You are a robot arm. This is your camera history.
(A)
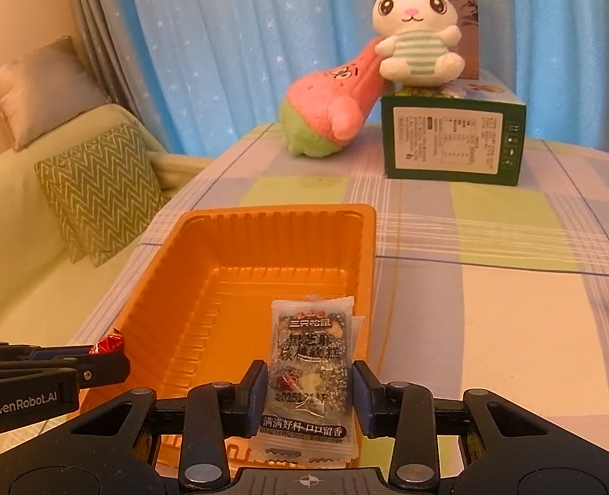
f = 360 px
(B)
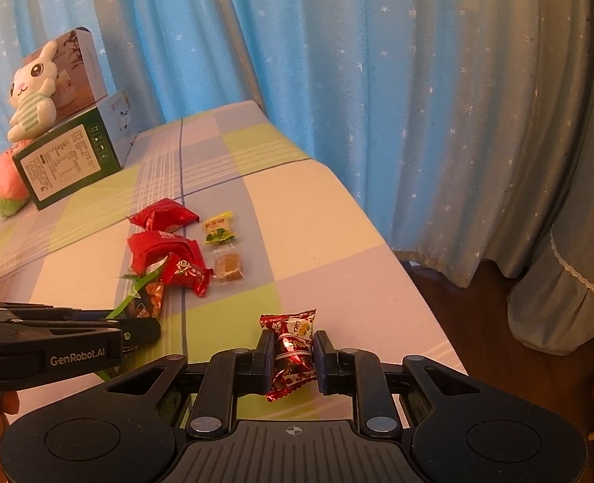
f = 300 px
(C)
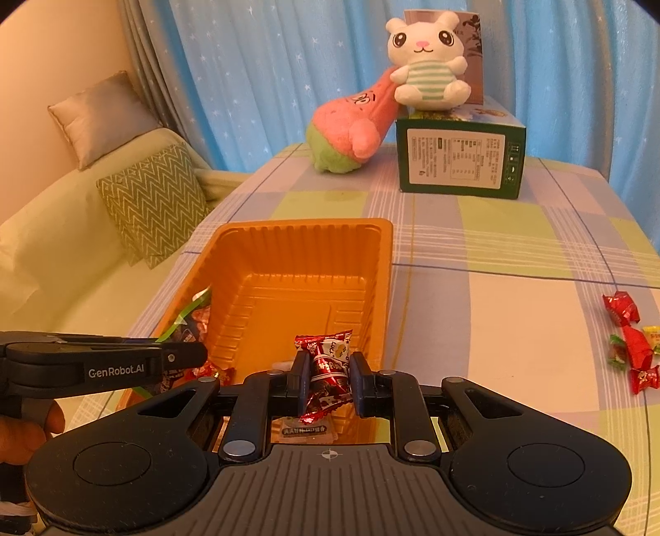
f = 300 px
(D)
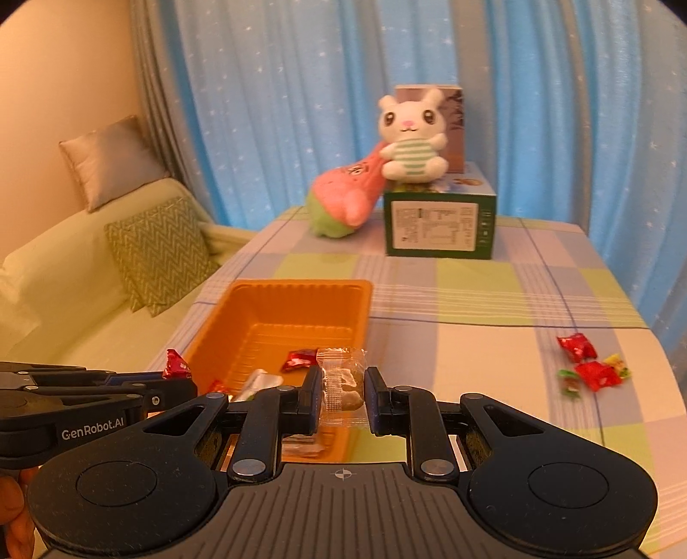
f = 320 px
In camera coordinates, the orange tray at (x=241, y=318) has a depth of 0.46 m.
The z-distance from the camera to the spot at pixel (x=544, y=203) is 0.74 m.
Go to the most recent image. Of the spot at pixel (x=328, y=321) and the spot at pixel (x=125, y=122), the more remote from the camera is the spot at pixel (x=125, y=122).
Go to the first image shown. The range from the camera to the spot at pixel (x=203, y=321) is 0.35 m.
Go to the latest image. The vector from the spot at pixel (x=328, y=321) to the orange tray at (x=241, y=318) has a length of 0.13 m.
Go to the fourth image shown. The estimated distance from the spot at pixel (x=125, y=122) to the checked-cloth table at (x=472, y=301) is 1.68 m.
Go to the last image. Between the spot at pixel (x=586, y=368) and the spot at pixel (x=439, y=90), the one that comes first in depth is the spot at pixel (x=586, y=368).
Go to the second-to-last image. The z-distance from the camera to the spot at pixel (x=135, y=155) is 1.01 m.
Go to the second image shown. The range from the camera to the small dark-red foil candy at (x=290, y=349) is 0.13 m.
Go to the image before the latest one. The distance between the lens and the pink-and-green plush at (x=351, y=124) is 0.49 m.
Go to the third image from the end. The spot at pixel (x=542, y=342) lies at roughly 0.77 m from the camera.
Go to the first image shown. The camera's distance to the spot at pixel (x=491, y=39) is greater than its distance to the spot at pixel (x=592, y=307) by 0.27 m.
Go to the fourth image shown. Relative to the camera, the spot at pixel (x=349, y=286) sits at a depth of 0.44 m.
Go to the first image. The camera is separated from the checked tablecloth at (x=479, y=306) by 0.32 m.
